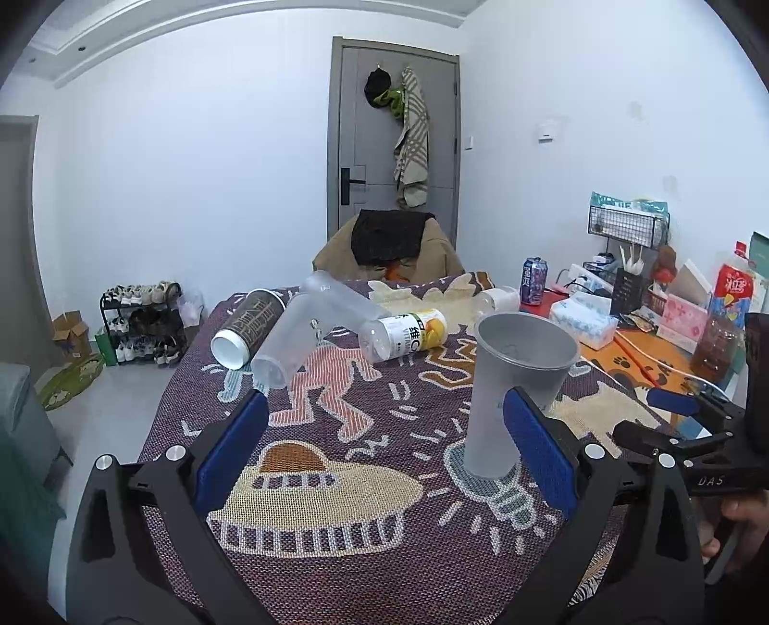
Q1. Seen from the camera, does reaching the frosted cup located at column 308, row 319 from its right put the hand between the drink can located at column 535, row 268 and the frosted cup located at column 308, row 319?
A1. Yes.

Q2. Would the drink can located at column 535, row 268 need a longer hook than the frosted cup located at column 308, row 319 to pull it in to the camera?
A2. Yes.

Q3. If x increases rightward in the image, is the image x of the frosted cup located at column 308, row 319 minus the image x of the drink can located at column 535, row 268 negative or positive?
A3. Negative.

